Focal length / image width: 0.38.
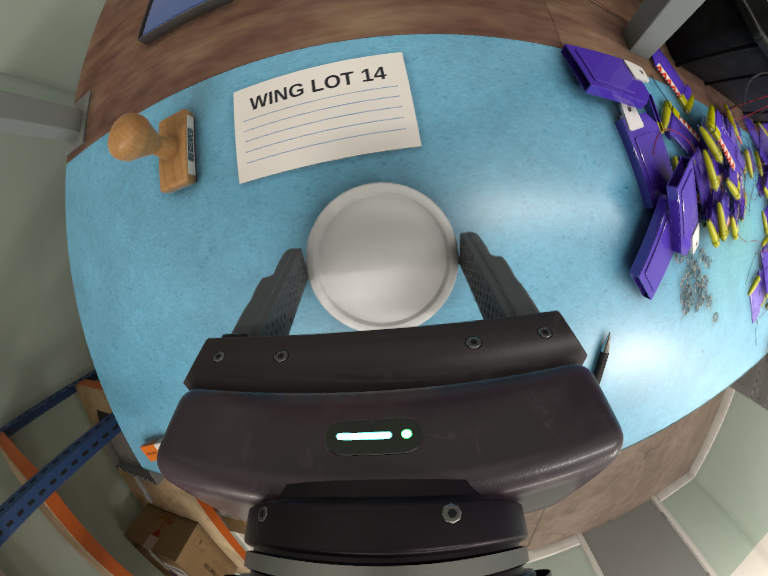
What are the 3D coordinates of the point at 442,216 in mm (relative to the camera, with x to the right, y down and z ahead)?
(32, -39, 154)

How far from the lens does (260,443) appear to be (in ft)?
0.167

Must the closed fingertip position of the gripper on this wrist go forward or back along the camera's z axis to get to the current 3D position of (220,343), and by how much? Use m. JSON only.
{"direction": "back", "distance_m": 0.084}

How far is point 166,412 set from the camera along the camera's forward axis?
0.224 m

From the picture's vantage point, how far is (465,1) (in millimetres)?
146

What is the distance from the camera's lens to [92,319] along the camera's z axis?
208 millimetres

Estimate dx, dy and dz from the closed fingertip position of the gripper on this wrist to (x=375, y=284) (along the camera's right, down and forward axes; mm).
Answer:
(-3, 17, 1)

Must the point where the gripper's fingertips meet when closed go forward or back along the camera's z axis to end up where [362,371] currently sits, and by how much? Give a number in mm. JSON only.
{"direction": "back", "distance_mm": 96}

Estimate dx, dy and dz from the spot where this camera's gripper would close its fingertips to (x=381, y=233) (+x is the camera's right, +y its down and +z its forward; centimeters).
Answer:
(0.0, -1.1, -0.5)

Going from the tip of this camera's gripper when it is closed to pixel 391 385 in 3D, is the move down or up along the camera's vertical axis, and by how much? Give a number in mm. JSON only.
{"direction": "down", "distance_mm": 41}

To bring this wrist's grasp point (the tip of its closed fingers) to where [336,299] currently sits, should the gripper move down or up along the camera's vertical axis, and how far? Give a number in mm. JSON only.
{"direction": "down", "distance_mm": 25}

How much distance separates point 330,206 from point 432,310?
0.082 meters

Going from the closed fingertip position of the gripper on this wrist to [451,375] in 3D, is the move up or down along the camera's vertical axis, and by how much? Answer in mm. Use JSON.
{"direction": "down", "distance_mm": 39}

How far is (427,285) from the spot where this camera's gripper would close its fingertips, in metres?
0.031

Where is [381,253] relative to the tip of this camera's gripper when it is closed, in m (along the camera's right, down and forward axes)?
(0.000, 0.000, -0.002)

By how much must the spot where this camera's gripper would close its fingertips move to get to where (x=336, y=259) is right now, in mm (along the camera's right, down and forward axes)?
(-25, 3, -1)

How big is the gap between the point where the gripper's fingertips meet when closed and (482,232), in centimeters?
7.3

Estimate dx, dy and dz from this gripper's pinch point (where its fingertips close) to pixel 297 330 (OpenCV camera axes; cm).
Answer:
(-6.0, 4.9, 3.8)

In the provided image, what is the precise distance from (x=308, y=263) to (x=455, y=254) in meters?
0.082

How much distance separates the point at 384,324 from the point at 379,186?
78 mm
